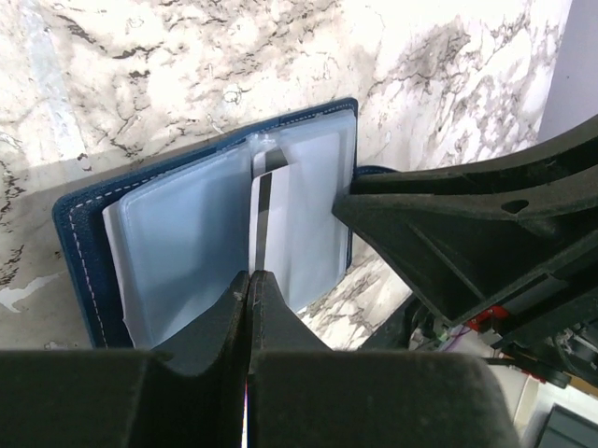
Is the holder located at [79, 252] more than 25cm from where the picture was taken? No
The point at [490, 294] and the point at [21, 109]: which of them is farther from the lens? The point at [490, 294], it's more distant.
does the point at [519, 322] sit further than 10cm away from the lens Yes
Checking: how far is the point at [368, 59] from my camera right now in centimeters? Approximately 21.5cm.
What's the depth of the point at [566, 398] in this frame in centimeters? About 243.1cm.
